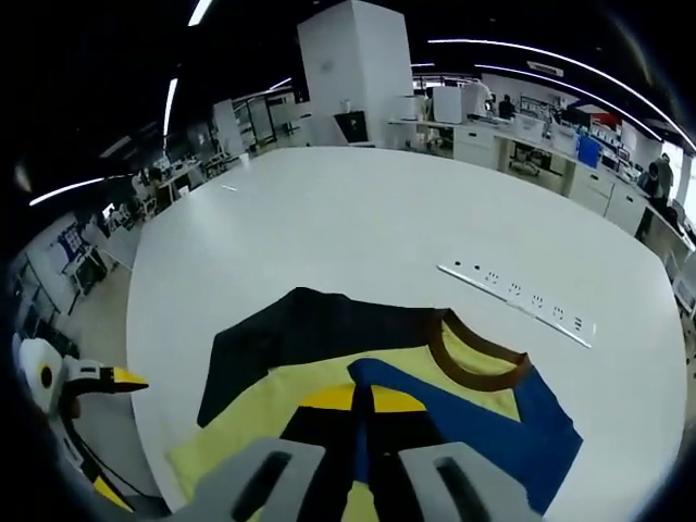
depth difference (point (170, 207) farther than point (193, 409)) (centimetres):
83.5
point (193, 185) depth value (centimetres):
353.3
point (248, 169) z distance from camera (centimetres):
114.8
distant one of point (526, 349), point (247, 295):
point (247, 295)
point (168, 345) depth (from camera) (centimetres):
29.5
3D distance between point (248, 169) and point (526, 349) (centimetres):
147.9
